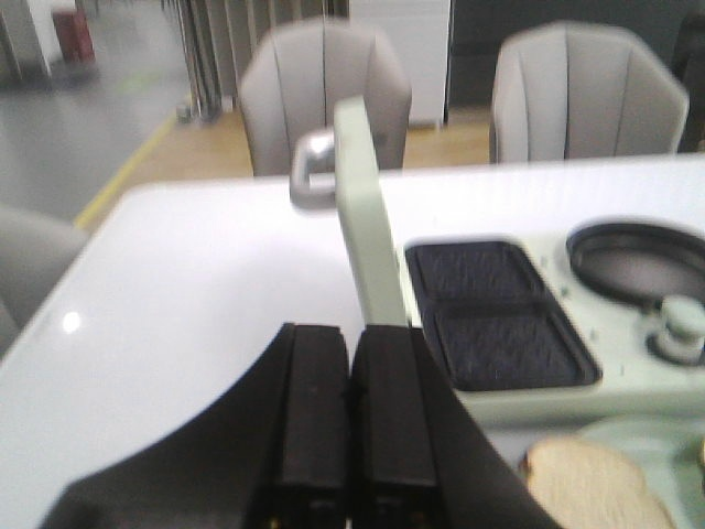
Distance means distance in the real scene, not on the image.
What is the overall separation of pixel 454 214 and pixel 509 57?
27.54 inches

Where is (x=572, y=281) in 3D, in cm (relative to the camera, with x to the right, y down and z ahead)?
(22.7, 4.3, 56.2)

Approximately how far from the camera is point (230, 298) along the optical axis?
2.177 ft

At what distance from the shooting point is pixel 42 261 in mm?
745

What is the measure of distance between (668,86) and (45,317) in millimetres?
1383

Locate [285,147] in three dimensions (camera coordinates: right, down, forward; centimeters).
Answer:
(-20.6, -28.4, 165.0)

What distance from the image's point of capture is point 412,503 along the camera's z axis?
7.1cm

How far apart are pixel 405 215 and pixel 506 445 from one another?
1.426 ft

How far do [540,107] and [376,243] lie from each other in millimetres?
1181

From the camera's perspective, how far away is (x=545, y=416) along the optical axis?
447 millimetres

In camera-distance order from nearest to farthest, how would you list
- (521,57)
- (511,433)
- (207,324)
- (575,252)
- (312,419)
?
(312,419), (511,433), (575,252), (207,324), (521,57)

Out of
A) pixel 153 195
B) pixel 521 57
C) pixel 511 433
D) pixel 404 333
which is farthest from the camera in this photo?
pixel 521 57

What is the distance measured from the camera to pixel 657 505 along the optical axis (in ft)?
1.328

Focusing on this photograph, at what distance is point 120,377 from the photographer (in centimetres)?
55.2

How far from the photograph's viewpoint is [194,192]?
938 mm

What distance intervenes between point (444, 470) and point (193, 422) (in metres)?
0.036

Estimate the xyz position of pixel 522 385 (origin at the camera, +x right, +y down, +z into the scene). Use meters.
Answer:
(0.137, 0.118, 0.440)

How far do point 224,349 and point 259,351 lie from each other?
39 millimetres

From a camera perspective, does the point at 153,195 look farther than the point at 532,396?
Yes

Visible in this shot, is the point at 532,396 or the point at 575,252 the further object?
the point at 575,252

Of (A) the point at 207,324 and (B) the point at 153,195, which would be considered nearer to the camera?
(A) the point at 207,324

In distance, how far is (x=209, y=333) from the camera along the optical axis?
607 millimetres

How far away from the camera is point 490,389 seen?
436mm
